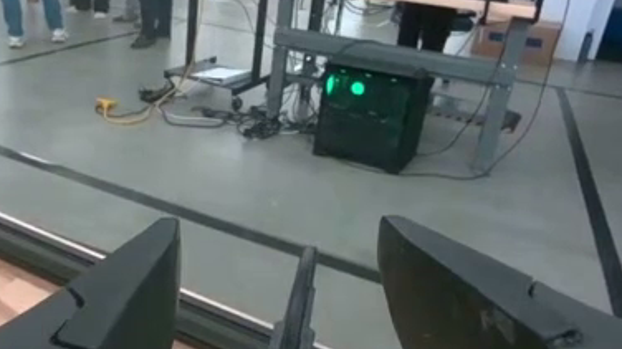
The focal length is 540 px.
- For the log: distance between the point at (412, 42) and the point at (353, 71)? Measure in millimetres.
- That's roughly 599 mm.
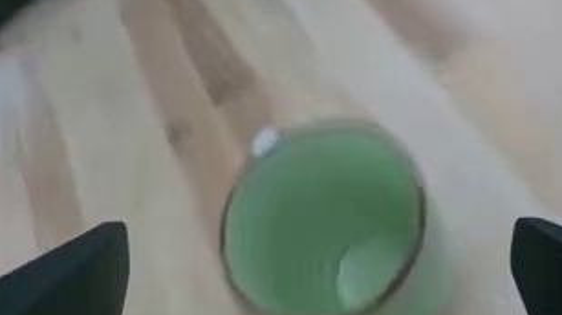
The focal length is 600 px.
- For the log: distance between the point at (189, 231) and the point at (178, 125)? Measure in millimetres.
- That's roughly 89 mm.
